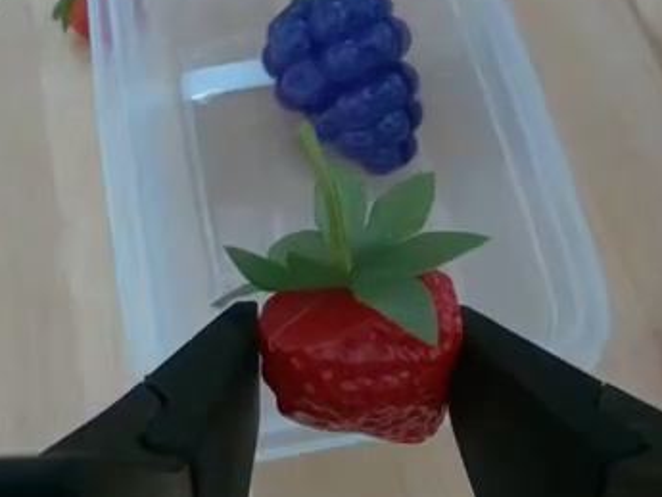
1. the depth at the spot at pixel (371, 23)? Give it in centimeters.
The camera is 18.9 cm from the spot at pixel (371, 23).
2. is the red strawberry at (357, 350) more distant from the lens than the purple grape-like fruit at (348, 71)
No.
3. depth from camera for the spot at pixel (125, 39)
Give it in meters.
Estimated at 0.183 m.
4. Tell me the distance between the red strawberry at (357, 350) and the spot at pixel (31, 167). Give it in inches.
Close to 7.0 in.
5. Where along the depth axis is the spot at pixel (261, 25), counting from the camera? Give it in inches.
That's 9.5 in.
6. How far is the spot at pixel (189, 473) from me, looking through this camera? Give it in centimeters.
Around 5.7 cm.
